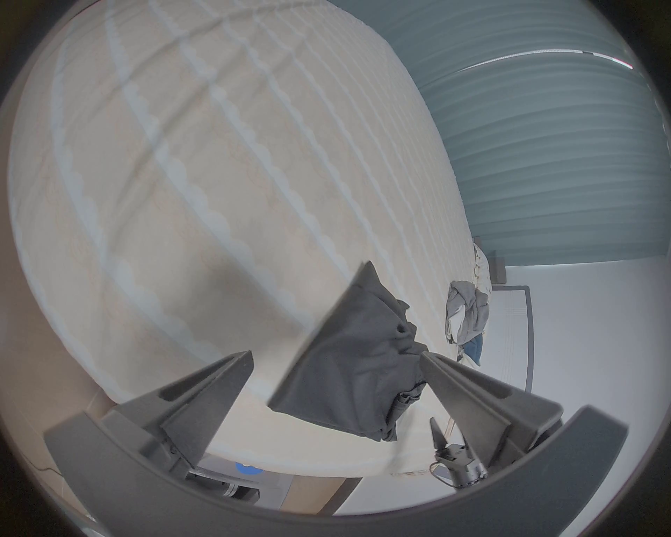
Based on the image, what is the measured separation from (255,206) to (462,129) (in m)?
1.577

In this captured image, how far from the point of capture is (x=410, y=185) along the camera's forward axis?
376 mm

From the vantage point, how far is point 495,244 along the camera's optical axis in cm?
137.6

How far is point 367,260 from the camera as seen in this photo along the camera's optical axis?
248 millimetres

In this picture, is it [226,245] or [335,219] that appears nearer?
[226,245]

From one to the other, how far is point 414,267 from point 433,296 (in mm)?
149

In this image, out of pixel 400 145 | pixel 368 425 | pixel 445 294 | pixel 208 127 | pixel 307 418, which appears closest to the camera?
pixel 208 127

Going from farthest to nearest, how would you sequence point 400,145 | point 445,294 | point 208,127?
1. point 445,294
2. point 400,145
3. point 208,127

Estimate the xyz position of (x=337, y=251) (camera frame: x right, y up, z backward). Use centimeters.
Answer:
(0.3, 2.1, -21.2)

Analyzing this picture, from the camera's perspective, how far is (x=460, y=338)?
0.501 m

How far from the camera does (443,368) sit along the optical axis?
69 mm

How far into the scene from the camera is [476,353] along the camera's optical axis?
2.111ft

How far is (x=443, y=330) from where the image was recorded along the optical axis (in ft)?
1.688

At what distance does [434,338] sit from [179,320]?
21.30 inches

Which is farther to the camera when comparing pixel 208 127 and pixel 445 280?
pixel 445 280

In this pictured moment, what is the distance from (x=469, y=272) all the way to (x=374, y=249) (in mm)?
1012

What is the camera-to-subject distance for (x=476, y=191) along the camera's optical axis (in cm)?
117.5

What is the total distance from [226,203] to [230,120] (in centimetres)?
8.7

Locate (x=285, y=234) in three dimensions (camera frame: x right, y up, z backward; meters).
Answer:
(-0.047, 0.033, -0.167)

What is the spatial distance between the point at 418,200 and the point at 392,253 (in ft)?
0.667

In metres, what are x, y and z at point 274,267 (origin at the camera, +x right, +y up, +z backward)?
(-0.054, 0.001, -0.158)

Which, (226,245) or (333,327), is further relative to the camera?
(333,327)

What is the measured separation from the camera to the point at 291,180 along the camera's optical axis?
173 millimetres
